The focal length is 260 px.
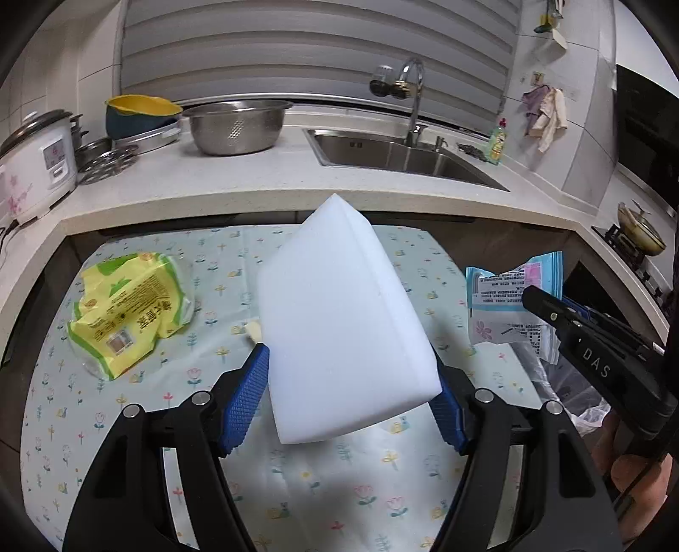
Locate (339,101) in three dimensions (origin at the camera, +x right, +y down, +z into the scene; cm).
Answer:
(-0.3, -65.1, 82.2)

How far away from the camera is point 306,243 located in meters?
0.146

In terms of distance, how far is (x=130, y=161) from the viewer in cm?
48.9

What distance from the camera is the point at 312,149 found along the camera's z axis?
592 mm

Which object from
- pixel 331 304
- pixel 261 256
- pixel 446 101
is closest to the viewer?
pixel 331 304

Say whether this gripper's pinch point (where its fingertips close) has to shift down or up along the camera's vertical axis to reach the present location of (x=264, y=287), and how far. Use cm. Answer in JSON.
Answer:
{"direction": "up", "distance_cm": 2.7}

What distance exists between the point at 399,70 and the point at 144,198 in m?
0.970

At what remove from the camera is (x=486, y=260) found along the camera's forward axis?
67.4cm

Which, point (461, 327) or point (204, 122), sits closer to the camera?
point (461, 327)

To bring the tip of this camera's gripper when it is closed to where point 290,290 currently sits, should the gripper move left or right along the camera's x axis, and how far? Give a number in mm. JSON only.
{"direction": "left", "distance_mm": 27}

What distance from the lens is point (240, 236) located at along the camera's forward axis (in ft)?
1.318

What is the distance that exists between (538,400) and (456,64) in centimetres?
120.3

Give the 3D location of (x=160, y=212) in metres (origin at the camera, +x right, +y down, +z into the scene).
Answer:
(-0.302, -0.106, 0.353)

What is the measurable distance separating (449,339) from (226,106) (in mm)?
724

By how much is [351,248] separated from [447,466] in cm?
21.8

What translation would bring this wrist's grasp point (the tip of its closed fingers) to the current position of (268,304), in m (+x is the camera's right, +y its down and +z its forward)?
(-0.042, -0.018, 0.019)

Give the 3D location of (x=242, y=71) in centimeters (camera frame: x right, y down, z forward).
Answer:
(-33.9, -70.8, 65.7)

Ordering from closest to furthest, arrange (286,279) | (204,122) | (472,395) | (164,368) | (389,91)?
(472,395)
(286,279)
(164,368)
(204,122)
(389,91)

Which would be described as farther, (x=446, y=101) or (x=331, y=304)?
(x=446, y=101)

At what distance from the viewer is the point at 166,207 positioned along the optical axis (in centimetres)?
35.2

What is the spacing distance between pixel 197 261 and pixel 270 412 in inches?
9.74

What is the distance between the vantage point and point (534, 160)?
828mm

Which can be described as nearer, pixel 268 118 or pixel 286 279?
pixel 286 279

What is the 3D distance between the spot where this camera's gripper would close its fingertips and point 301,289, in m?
0.035

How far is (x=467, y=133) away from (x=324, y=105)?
0.690 m

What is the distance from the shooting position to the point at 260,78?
0.693m

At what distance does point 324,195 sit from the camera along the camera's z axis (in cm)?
42.0
